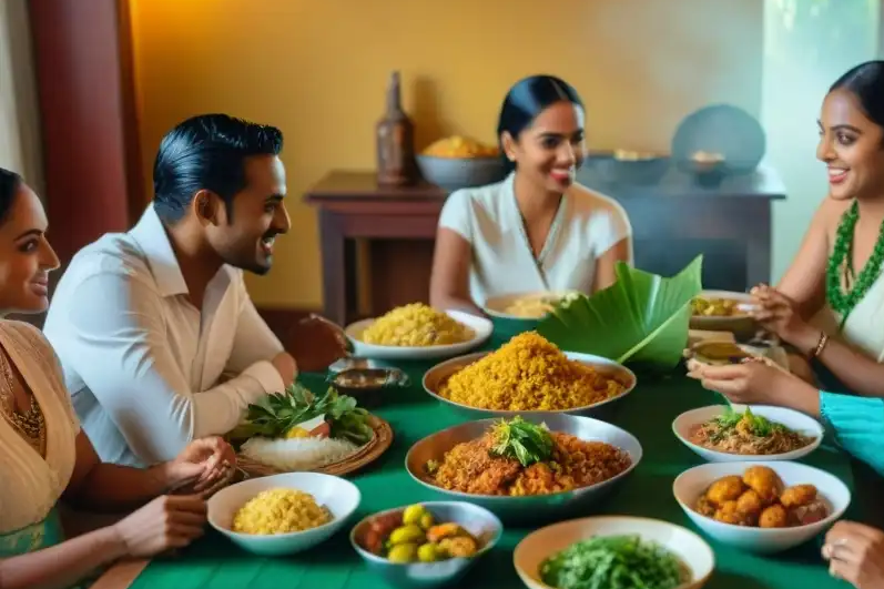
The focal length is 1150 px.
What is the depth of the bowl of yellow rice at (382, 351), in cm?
267.2
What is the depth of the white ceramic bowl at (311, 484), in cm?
171.8
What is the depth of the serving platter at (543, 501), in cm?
187.2
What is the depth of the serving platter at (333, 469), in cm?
193.0
